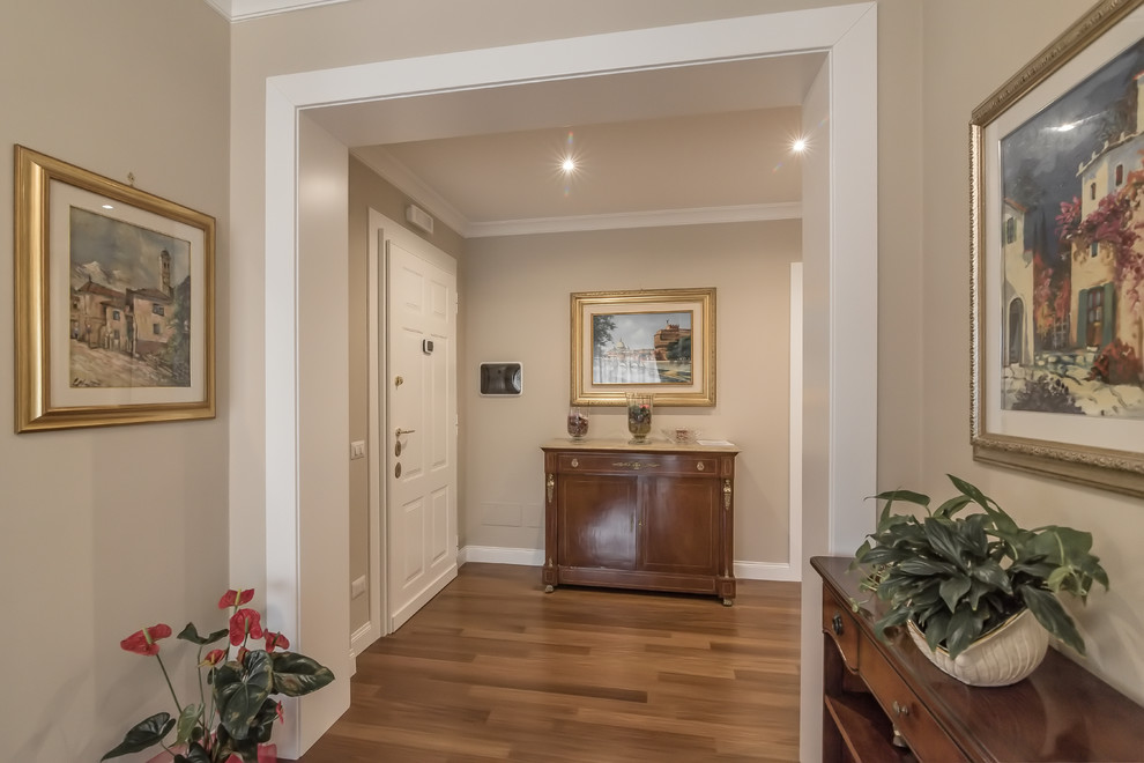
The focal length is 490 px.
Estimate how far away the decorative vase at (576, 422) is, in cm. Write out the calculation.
Endpoints: (578, 407), (578, 441)
True size ≈ 25.1 cm
Size in the image = 441 − 407 = 34 px
Depth = focal length × true size / size in the image = 490 × 25.1 / 34 = 361.7 cm
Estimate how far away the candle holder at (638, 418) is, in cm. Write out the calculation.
Endpoints: (639, 393), (639, 444)
True size ≈ 35.9 cm
Size in the image = 444 − 393 = 51 px
Depth = focal length × true size / size in the image = 490 × 35.9 / 51 = 344.9 cm
